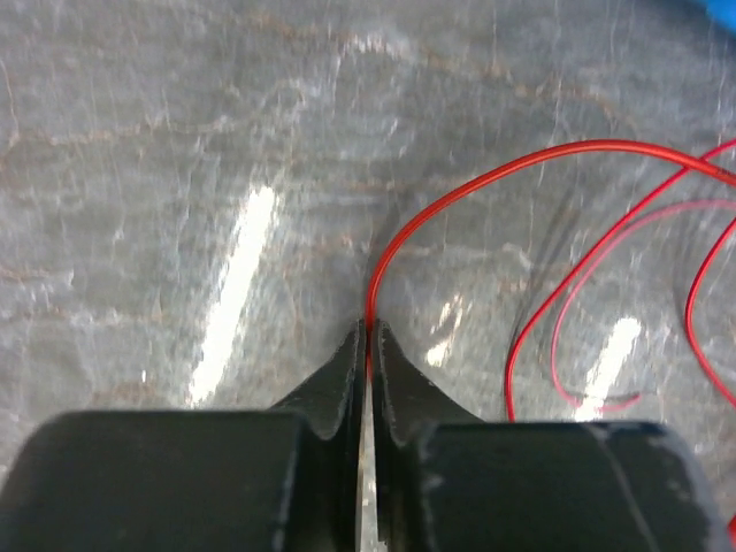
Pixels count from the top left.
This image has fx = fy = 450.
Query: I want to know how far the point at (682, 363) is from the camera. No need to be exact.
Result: 6 in
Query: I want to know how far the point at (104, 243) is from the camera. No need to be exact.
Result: 6 in
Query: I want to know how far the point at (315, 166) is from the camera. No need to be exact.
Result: 6 in
